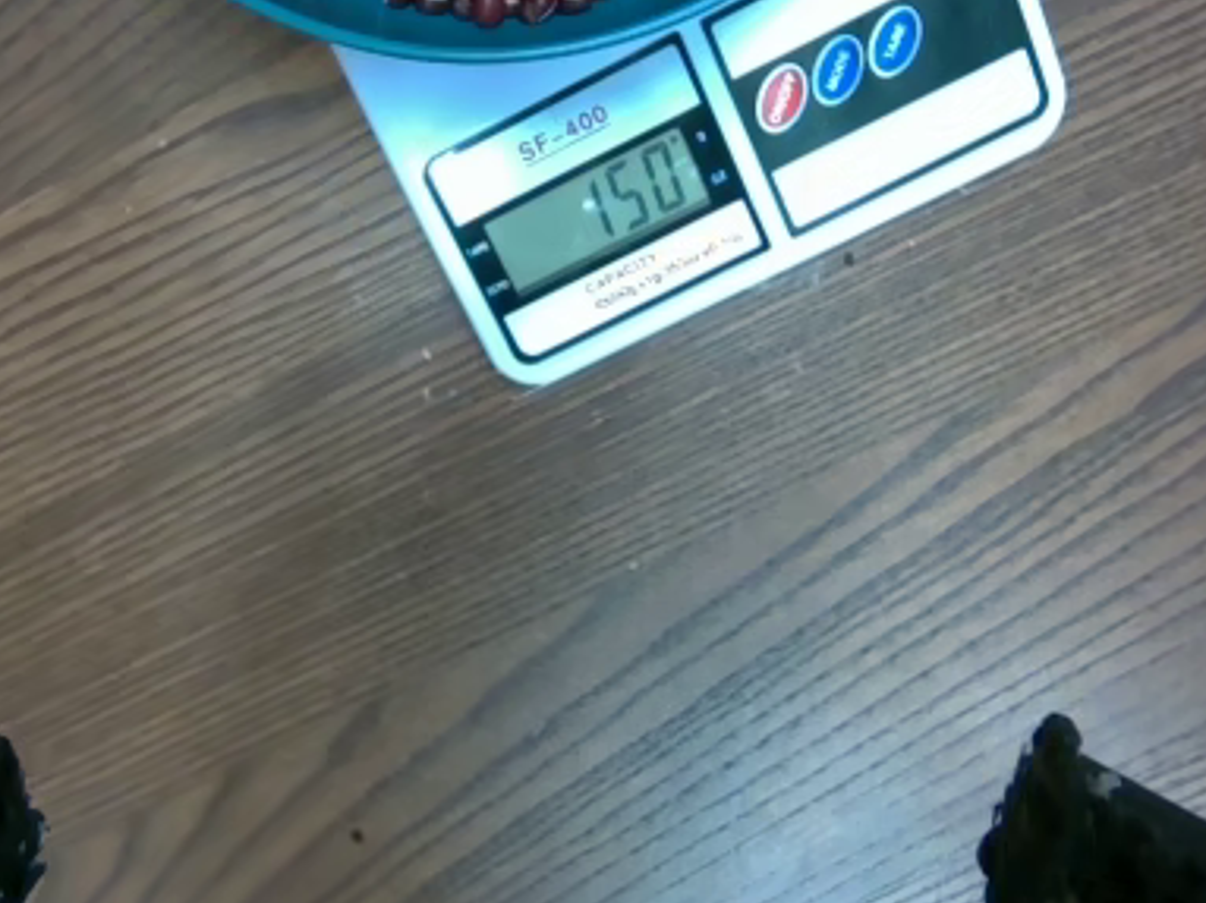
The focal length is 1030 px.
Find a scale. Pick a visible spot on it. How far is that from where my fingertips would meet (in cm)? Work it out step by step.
Where the fingertips would meet: at (523, 795), depth ~ 9.5 cm
Scale: at (631, 174), depth ~ 24.9 cm
Ahead = object depth - fingertip depth = 24.9 - 9.5 = 15.4 cm
Right of the fingertips ~ 2.5 cm
Down from the fingertips ~ -9.7 cm
Distance = sqrt(ahead**2 + right**2 + down**2) = sqrt(15.4**2 + 2.5**2 + (-9.7)**2) = 18.4 cm
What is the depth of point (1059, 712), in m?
0.287
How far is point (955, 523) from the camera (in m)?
0.278
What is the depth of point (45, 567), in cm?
28.9
